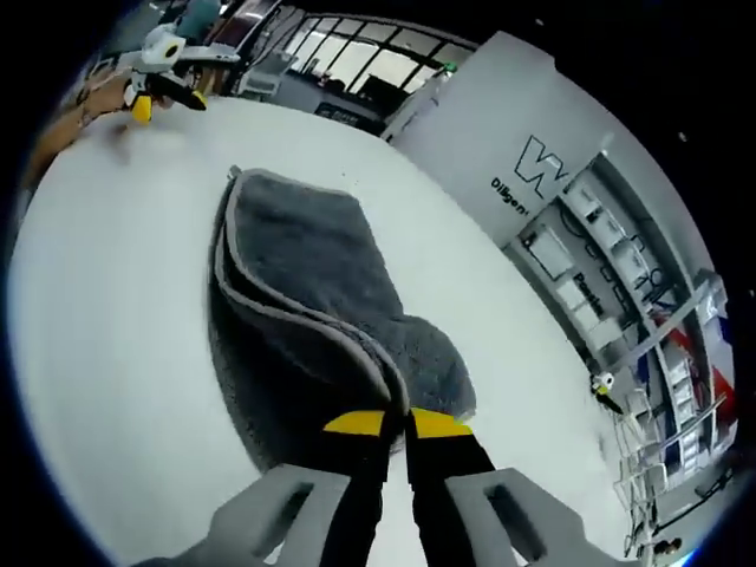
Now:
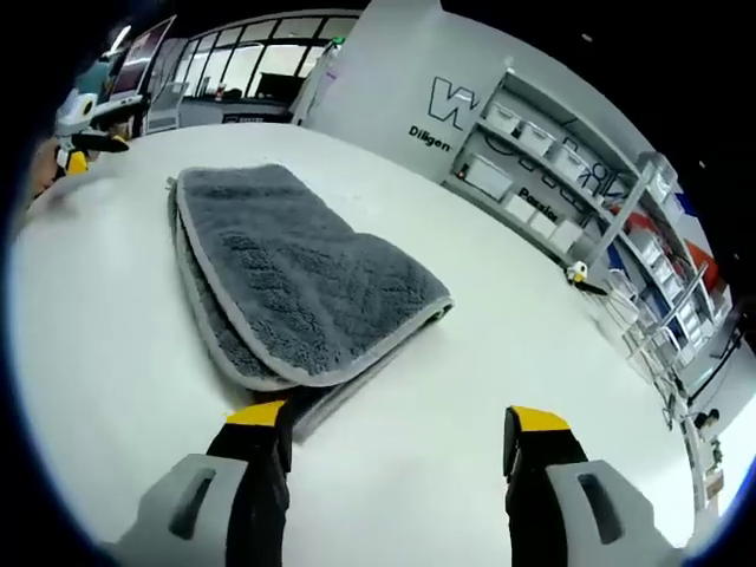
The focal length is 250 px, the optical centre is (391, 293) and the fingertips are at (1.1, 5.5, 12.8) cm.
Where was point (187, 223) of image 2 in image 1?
[230, 243]
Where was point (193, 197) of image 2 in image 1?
[245, 213]
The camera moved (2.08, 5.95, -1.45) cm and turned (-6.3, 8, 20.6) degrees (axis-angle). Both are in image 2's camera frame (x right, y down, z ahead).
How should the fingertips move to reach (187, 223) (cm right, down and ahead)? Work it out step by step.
Match in image 1: (230, 243)
Lens distortion: too large to triangulate
Depth ≈ 15.3 cm
Right of the camera ≈ -17.4 cm
Down from the camera ≈ -6.0 cm
Offset = (right, down, depth) − fingertips = (-17.4, -6.0, 15.3) − (1.1, 5.5, 12.8) = (-18.5, -11.5, 2.5) cm
Would the fingertips close on that exact spot? no
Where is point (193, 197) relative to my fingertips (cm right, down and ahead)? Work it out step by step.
Match in image 1: (245, 213)
Lens distortion: too large to triangulate
Depth ≈ 17.8 cm
Right of the camera ≈ -20.0 cm
Down from the camera ≈ -9.7 cm
Offset = (right, down, depth) − fingertips = (-20.0, -9.7, 17.8) − (1.1, 5.5, 12.8) = (-21.1, -15.2, 5.0) cm
Would the fingertips close on that exact spot? no
